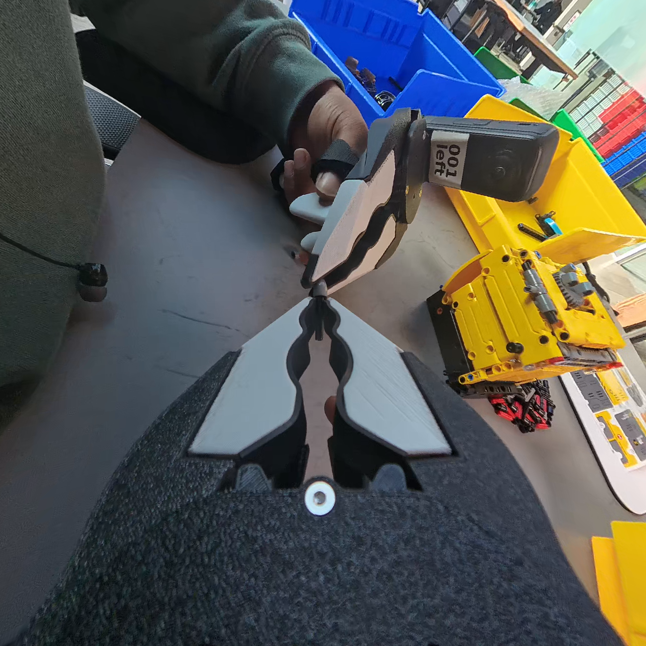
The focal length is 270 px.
Question: i need the depth for the spot at [598, 379]
I need it in inches. Roughly is fine.
Answer: approx. 13 in

Question: I need the actual distance from the spot at [609, 274] to the spot at [205, 414], not the on-screen one. I need it in inches. Roughly is fine.
Answer: approx. 164 in

Question: Quick check: how far is the spot at [598, 379] from the spot at [106, 564]? I need it in inches. Roughly is fine.
Answer: approx. 19 in

Question: How much is the distance from the spot at [201, 465] to the spot at [194, 110]? I need it in inches. Roughly is fine.
Answer: approx. 12 in

Question: The spot at [205, 414]: less than 6.5 in from camera?
Answer: yes

Question: Please report the distance between the lens and the spot at [315, 194]. I need it in inches. Roughly is fine.
Answer: approx. 7 in

Question: Checking: how far is the spot at [194, 110] from my camera right now? I need it in inches. Roughly is fine.
Answer: approx. 10 in

